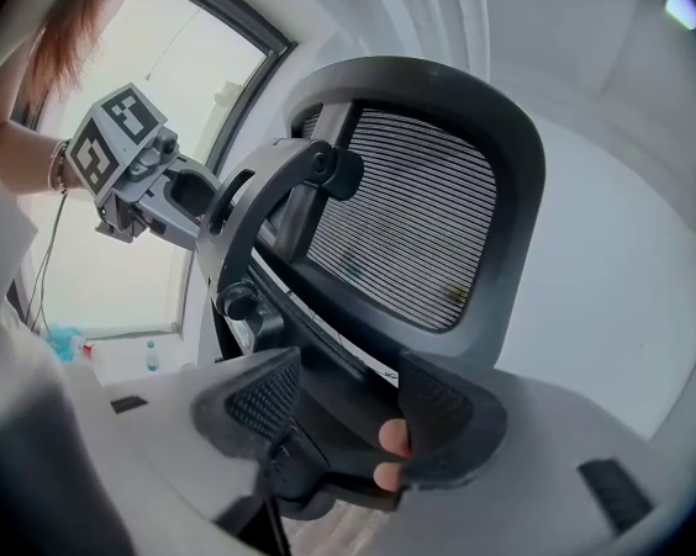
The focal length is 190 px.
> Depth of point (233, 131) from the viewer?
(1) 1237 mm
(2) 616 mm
2
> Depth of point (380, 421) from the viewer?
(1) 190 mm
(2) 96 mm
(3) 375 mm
2
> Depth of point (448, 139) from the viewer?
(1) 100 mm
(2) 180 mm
1
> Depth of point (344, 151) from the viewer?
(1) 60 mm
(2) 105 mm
2
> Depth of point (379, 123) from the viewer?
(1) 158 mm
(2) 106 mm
2
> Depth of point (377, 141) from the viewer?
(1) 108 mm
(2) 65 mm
1
